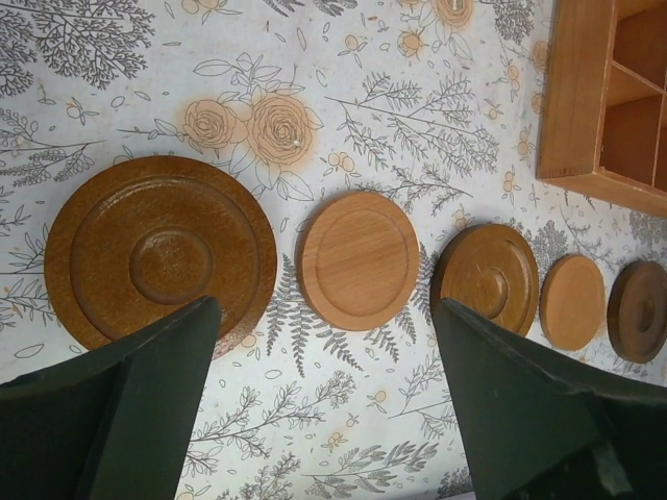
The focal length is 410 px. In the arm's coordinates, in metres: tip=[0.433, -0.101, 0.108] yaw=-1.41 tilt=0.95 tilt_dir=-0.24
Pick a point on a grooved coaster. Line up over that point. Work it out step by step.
Grooved coaster: pixel (360, 252)
Where the gripper would land: (254, 285)
Offset right in the picture: about 0.071 m
Offset up in the picture: about 0.017 m
Picture right, in the arm's axes = (cos(yaw), sin(yaw)) = (cos(-1.41), sin(-1.41)) = (0.160, -0.987)
Picture up, in the arm's axes = (-sin(yaw), cos(yaw)) = (0.987, 0.160)
Move = offset right * picture right + offset up * picture up = 0.071 * (0.160, -0.987) + 0.017 * (0.987, 0.160) = (0.028, -0.067) m
Target = tip + move = (0.433, -0.101) + (0.028, -0.067) = (0.461, -0.168) m
Length of the move = sqrt(0.028^2 + (-0.067)^2) = 0.073 m
Lined up already (within 0.02 m)? 0.073 >= 0.02, so no
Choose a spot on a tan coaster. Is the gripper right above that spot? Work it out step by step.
Tan coaster: pixel (573, 302)
Where the gripper would land: (254, 285)
Offset right in the picture: about 0.301 m
Offset up in the picture: about -0.032 m
Picture right, in the arm's axes = (cos(yaw), sin(yaw)) = (cos(-1.41), sin(-1.41)) = (0.160, -0.987)
Picture up, in the arm's axes = (-sin(yaw), cos(yaw)) = (0.987, 0.160)
Move = offset right * picture right + offset up * picture up = 0.301 * (0.160, -0.987) + (-0.032) * (0.987, 0.160) = (0.017, -0.302) m
Target = tip + move = (0.433, -0.101) + (0.017, -0.302) = (0.450, -0.403) m
Length of the move = sqrt(0.017^2 + (-0.302)^2) = 0.302 m
Lined up (within 0.02 m)? 0.302 >= 0.02, so no
